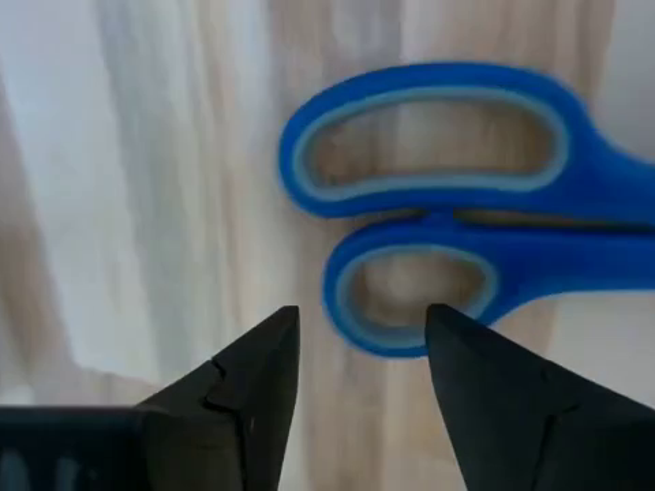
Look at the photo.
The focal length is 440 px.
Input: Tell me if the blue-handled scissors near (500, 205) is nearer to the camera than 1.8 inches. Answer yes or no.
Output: No.
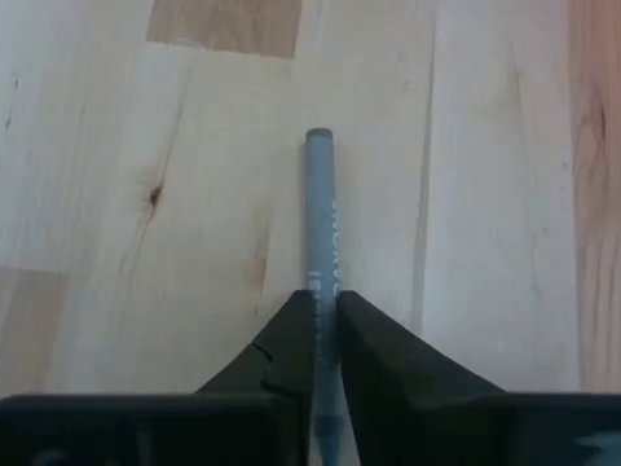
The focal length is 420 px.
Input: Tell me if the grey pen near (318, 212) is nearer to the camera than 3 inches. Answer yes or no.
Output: No.
